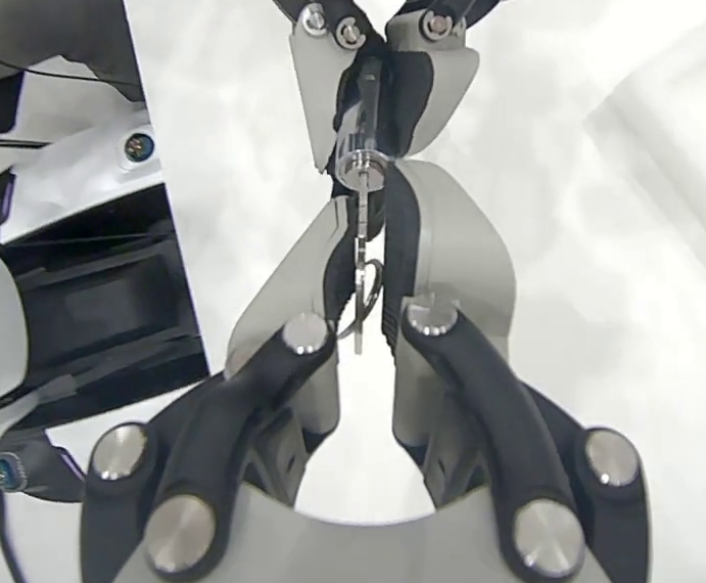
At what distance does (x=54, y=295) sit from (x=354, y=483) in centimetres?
63.8

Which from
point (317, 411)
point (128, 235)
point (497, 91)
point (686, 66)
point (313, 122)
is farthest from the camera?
point (128, 235)

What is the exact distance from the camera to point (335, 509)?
426 mm

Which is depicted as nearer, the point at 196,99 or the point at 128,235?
the point at 196,99

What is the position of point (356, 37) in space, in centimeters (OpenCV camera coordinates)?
(-0.1, -7.7, 13.9)

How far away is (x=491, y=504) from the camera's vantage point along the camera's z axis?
0.066 m

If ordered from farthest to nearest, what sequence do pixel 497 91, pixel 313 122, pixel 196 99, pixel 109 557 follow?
pixel 196 99
pixel 497 91
pixel 313 122
pixel 109 557

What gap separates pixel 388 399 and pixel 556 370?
0.131 m

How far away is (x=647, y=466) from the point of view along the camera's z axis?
362 mm

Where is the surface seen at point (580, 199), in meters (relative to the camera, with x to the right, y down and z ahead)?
(0.169, -0.066, 0.351)

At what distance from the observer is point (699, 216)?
0.313 meters

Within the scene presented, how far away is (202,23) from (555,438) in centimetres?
45.5

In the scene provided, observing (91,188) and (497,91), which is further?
(91,188)

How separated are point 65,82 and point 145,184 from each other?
640 millimetres

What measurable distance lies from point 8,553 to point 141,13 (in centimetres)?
146.9

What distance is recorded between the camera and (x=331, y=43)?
14.1 centimetres

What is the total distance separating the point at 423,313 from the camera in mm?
89

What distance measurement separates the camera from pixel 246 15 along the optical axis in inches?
15.67

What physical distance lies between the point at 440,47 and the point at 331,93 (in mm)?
39

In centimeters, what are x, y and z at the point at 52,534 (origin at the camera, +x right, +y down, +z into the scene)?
(-74.0, 59.2, 131.7)

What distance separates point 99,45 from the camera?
25.35 inches

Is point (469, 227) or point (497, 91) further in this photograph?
point (497, 91)

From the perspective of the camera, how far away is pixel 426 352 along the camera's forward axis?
8.5 centimetres
